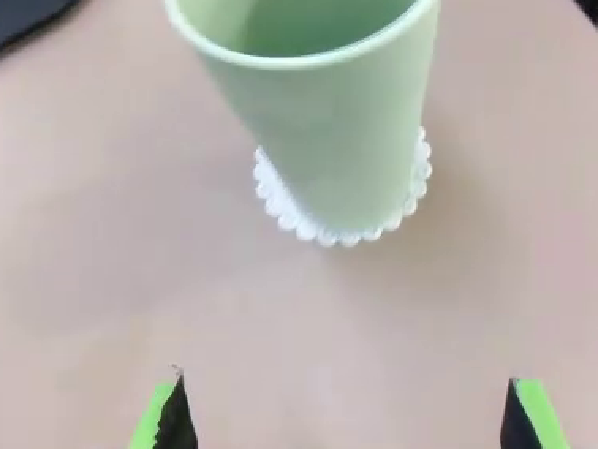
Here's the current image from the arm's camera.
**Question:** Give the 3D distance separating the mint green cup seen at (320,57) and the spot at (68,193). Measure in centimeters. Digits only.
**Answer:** 24.6

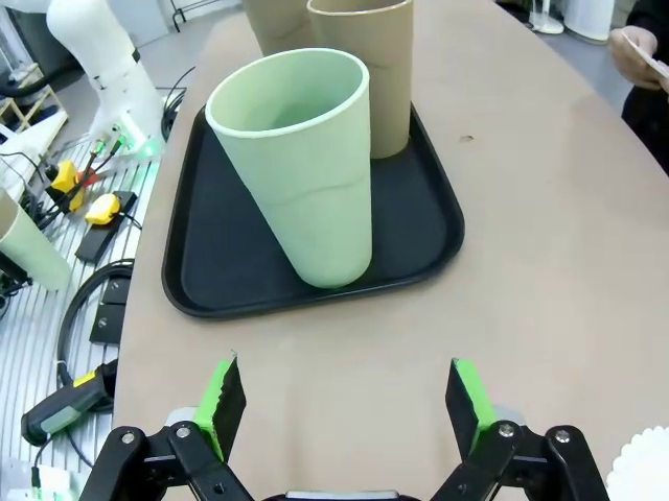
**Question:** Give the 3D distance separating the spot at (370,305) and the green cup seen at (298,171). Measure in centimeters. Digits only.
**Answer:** 13.8

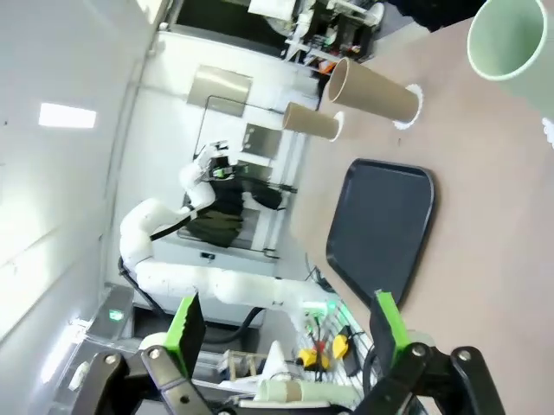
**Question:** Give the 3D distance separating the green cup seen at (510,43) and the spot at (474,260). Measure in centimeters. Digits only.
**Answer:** 26.2

